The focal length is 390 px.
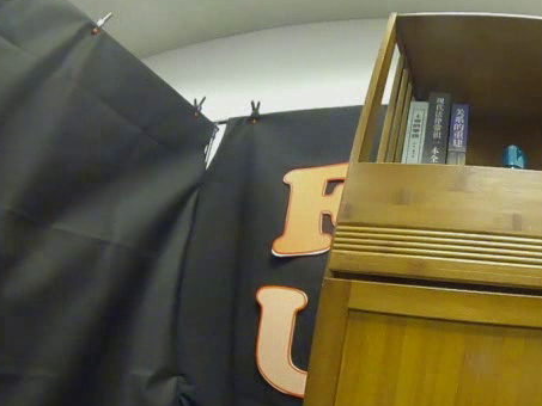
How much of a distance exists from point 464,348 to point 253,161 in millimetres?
1014

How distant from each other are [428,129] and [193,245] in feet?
2.534

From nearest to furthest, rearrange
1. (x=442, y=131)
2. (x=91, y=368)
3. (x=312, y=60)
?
1. (x=442, y=131)
2. (x=91, y=368)
3. (x=312, y=60)

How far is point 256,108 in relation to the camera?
1294mm

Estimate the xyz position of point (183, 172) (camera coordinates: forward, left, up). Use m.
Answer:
(1.196, 0.278, 0.115)

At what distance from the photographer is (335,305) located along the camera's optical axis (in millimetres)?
253

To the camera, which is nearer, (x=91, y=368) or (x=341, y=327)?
(x=341, y=327)

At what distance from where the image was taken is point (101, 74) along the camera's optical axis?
92.6cm

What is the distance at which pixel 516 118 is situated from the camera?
1.935 ft

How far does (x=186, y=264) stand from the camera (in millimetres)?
1065

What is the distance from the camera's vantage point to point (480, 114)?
2.060 feet

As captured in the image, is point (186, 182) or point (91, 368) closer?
point (91, 368)

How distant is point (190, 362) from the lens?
3.059ft

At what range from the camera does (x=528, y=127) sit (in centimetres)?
57.1

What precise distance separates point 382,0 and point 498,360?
203.2cm

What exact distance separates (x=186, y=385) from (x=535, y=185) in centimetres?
97.9

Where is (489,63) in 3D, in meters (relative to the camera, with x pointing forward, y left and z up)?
(0.519, -0.327, 0.280)

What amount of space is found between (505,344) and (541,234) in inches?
3.47

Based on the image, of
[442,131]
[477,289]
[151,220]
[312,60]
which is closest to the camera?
[477,289]

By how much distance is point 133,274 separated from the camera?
955 mm

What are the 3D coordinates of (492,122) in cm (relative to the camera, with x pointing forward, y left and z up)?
(60.9, -38.7, 18.8)

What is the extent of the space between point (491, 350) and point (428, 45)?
21.56 inches

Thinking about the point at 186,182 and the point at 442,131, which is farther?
the point at 186,182
